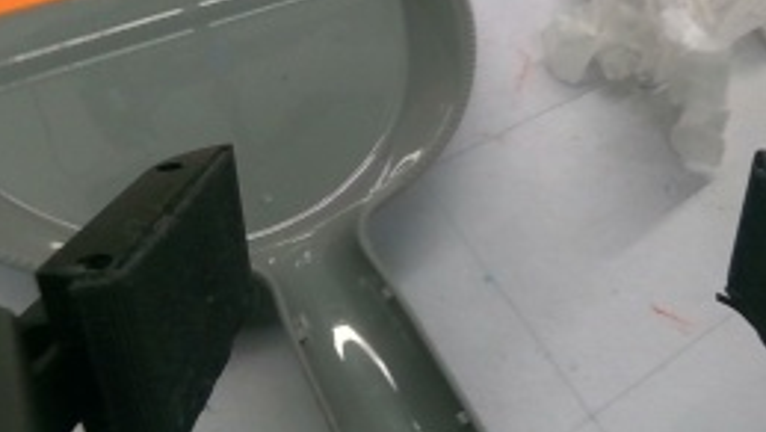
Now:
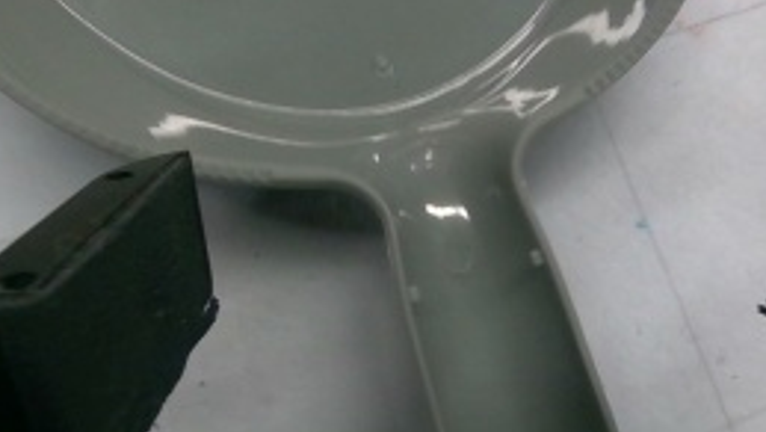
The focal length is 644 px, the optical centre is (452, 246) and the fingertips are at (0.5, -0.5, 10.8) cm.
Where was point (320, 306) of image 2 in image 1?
[243, 388]
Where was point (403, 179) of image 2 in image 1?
[291, 271]
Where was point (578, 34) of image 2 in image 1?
[411, 157]
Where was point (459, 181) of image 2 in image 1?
[330, 264]
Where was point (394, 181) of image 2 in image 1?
[286, 278]
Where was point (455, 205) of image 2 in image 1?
[330, 282]
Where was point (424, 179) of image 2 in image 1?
[305, 269]
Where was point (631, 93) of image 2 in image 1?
[459, 186]
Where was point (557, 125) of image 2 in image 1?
[403, 213]
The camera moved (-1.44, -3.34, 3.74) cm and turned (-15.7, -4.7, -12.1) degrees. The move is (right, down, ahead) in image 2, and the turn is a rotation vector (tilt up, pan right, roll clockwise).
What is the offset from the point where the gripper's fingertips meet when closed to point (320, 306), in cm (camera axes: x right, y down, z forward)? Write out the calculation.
Same point in image 1: (243, 388)
Lens distortion: small
With the camera's turn undone = (243, 388) rotated by (15.7, 4.7, 12.1) degrees = (296, 170)
Shift in y = 170 - 306 = -136 px
Pixels from centre = 170 - 246 = -76 px
Depth = (focal length · move down - pixels from centre · move ahead) / shift = (644 · (-3.34) - (-76) · 3.74) / (-136) = (-2150.96 - (-284.24)) / (-136) = -1866.72 / (-136) = 13.7 cm
Right of the camera = (x - centre x) · depth / focal length = (320 - 452) · 13.7 / 644 = -2.8 cm
Down from the camera = (y - centre y) · depth / focal length = (306 - 246) · 13.7 / 644 = 1.3 cm
From the fingertips = (right, down, depth) - fingertips = (-2.8, 1.3, 13.7) - (0.5, -0.5, 10.8) = (-3.3, 1.8, 2.9) cm
Between the fingers? no
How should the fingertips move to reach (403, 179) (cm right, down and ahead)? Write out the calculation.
Same point in image 1: (291, 271)
Lens distortion: small
With the camera's turn undone = (291, 271) rotated by (15.7, 4.7, 12.1) degrees = (359, 64)
Shift in y = 64 - 179 = -115 px
Pixels from centre = 64 - 246 = -182 px
Depth = (focal length · move down - pixels from centre · move ahead) / shift = (644 · (-3.34) - (-182) · 3.74) / (-115) = (-2150.96 - (-680.68)) / (-115) = -1470.28 / (-115) = 12.8 cm
Right of the camera = (x - centre x) · depth / focal length = (403 - 452) · 12.8 / 644 = -1.0 cm
Down from the camera = (y - centre y) · depth / focal length = (179 - 246) · 12.8 / 644 = -1.3 cm
From the fingertips = (right, down, depth) - fingertips = (-1.0, -1.3, 12.8) - (0.5, -0.5, 10.8) = (-1.5, -0.8, 2.0) cm
Between the fingers? no
